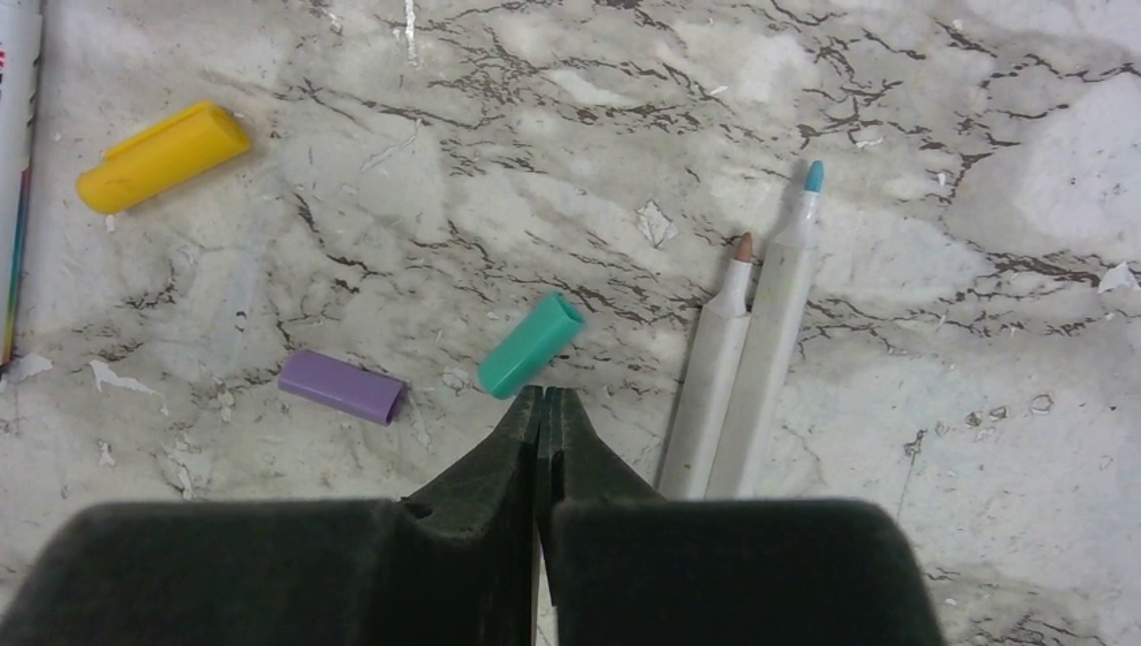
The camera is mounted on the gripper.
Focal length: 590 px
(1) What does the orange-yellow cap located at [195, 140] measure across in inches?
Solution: 0.6 inches.
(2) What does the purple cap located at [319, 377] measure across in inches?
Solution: 0.5 inches.
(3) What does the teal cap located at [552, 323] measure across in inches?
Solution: 0.5 inches.
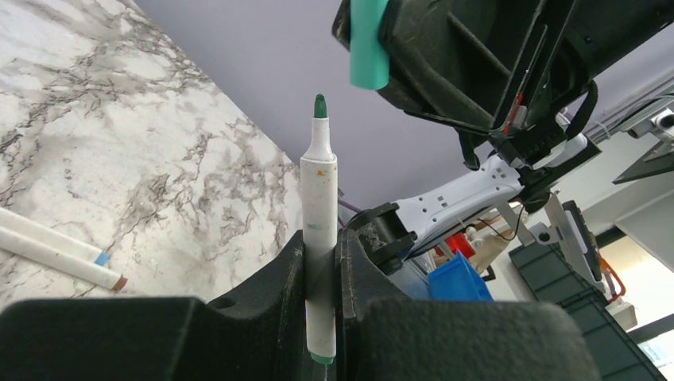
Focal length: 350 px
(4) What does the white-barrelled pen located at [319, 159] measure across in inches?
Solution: 0.5 inches.
